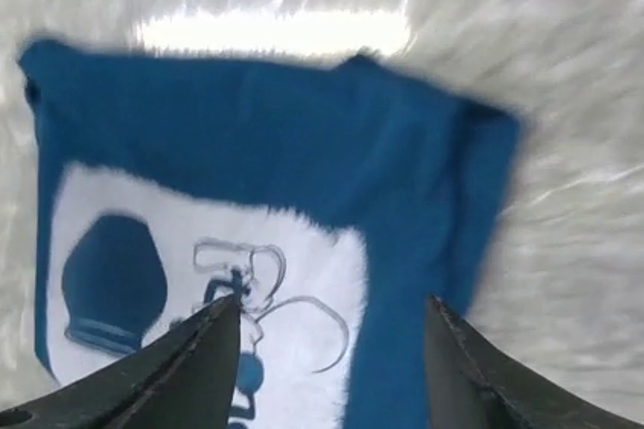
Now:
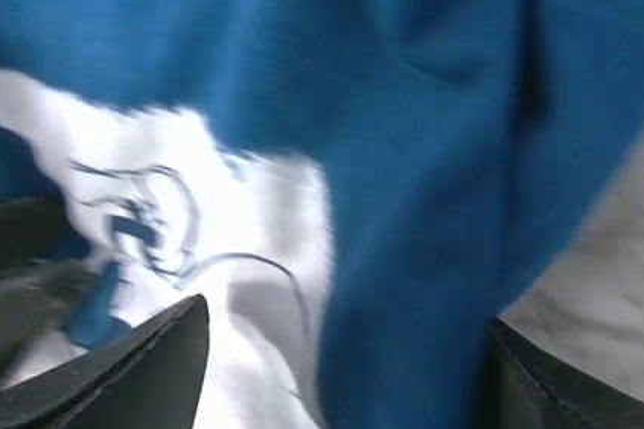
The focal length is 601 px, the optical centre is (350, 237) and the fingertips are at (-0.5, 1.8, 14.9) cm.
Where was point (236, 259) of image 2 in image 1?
[302, 301]
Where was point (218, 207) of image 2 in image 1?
[297, 269]
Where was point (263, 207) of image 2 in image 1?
[327, 269]
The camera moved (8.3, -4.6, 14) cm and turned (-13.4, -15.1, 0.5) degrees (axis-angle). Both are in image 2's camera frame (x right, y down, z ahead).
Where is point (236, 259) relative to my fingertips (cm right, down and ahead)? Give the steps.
Match in image 1: (302, 301)
Lens distortion: small
Corrected for the turn = (302, 301) rotated by (13.4, 15.1, -0.5) degrees = (463, 159)
Shift in x = 463 - 236 = 227 px
Pixels from centre = 463 - 350 = 113 px
Depth = (focal length * move right - pixels from centre * move ahead) / shift = (601 * 8.3 - 113 * 14) / 227 = (4988.3 - 1582) / 227 = 3406.3 / 227 = 15.0 cm
Right of the camera = (x - centre x) * depth / focal length = (236 - 350) * 15.0 / 601 = -2.8 cm
Down from the camera = (y - centre y) * depth / focal length = (259 - 237) * 15.0 / 601 = 0.5 cm
Offset = (right, down, depth) - fingertips = (-2.8, 0.5, 15.0) - (-0.5, 1.8, 14.9) = (-2.3, -1.3, 0.1) cm
Between the fingers? maybe
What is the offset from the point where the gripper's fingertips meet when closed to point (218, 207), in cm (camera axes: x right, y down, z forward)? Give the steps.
Match in image 1: (297, 269)
Lens distortion: small
Corrected for the turn = (297, 269) rotated by (13.4, 15.1, -0.5) degrees = (457, 126)
Shift in x = 457 - 218 = 239 px
Pixels from centre = 457 - 350 = 107 px
Depth = (focal length * move right - pixels from centre * move ahead) / shift = (601 * 8.3 - 107 * 14) / 239 = (4988.3 - 1498) / 239 = 3490.3 / 239 = 14.6 cm
Right of the camera = (x - centre x) * depth / focal length = (218 - 350) * 14.6 / 601 = -3.2 cm
Down from the camera = (y - centre y) * depth / focal length = (207 - 237) * 14.6 / 601 = -0.7 cm
Offset = (right, down, depth) - fingertips = (-3.2, -0.7, 14.6) - (-0.5, 1.8, 14.9) = (-2.7, -2.5, -0.3) cm
Between the fingers? no
